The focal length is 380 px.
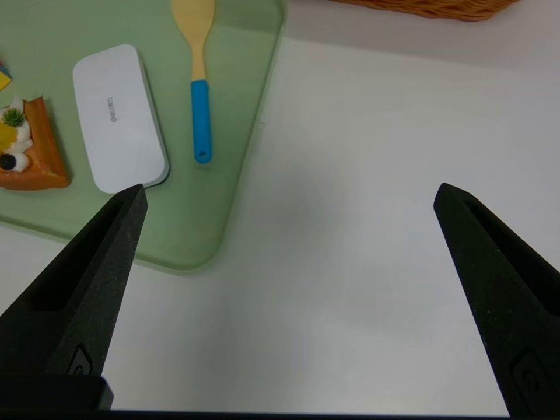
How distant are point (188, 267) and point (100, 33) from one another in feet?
0.80

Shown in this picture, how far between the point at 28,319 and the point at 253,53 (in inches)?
12.62

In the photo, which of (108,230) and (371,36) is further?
(371,36)

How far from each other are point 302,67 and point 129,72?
150 millimetres

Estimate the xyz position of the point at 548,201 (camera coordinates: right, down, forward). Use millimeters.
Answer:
(209, -7, 306)

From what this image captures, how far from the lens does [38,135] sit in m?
0.30

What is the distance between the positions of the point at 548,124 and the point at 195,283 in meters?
0.32

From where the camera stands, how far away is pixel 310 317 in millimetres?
298

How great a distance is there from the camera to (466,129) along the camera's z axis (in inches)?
12.64

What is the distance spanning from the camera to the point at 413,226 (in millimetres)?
307

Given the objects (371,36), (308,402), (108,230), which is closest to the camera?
(108,230)

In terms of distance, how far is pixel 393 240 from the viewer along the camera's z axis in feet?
1.00

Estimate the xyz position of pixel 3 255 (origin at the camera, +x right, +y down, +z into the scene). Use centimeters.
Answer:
(-24.6, 4.1, 32.0)

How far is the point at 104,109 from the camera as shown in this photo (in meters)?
0.30

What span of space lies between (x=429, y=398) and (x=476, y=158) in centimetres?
18.9

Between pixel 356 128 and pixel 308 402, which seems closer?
pixel 308 402

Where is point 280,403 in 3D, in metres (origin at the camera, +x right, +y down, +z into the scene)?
(0.000, 0.148, 0.286)

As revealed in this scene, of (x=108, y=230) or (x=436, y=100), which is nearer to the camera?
(x=108, y=230)

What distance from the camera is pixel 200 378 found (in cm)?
29.3

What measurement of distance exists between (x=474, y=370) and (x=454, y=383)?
0.02 m

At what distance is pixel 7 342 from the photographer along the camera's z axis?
0.206ft

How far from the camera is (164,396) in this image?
291mm

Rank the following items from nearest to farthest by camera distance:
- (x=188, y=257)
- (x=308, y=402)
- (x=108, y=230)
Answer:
(x=108, y=230), (x=308, y=402), (x=188, y=257)
